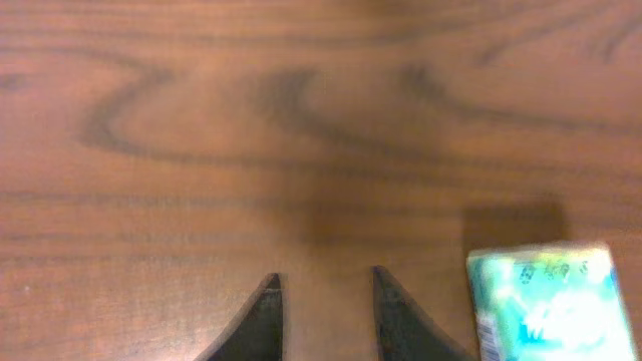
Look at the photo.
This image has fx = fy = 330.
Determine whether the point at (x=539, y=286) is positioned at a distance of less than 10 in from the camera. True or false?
True.
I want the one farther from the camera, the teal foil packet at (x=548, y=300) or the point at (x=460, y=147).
The point at (x=460, y=147), it's more distant.
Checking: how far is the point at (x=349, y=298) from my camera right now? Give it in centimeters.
Depth: 16.0 cm.
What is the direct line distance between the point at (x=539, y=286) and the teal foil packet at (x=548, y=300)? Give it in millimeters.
Close to 6 mm.
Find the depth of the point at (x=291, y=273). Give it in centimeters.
The camera is 16.0 cm from the point at (x=291, y=273).
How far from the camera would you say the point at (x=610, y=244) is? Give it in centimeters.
The point at (x=610, y=244) sits about 17.1 cm away.
